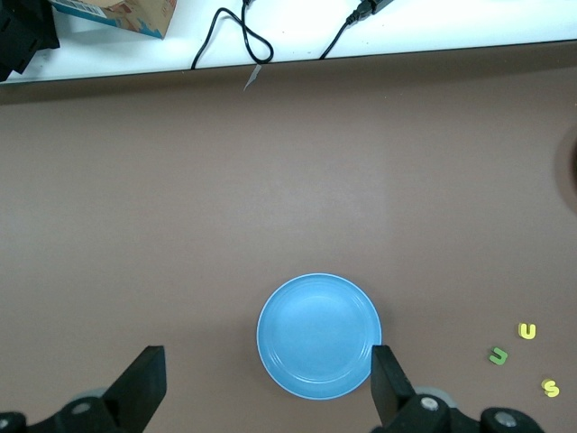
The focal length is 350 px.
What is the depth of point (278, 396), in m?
0.570
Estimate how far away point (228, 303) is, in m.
0.584
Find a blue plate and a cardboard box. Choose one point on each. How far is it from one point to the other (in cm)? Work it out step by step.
Blue plate: at (319, 325), depth ≈ 57.3 cm
Cardboard box: at (147, 17), depth ≈ 57.2 cm
Offset across the image ≈ 58.1 cm
Depth offset = 57.3 - 57.2 = 0.1 cm
Total distance = sqrt(offset across the image^2 + depth offset^2) = sqrt(58.1^2 + 0.1^2) = 58.1 cm
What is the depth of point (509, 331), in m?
0.570
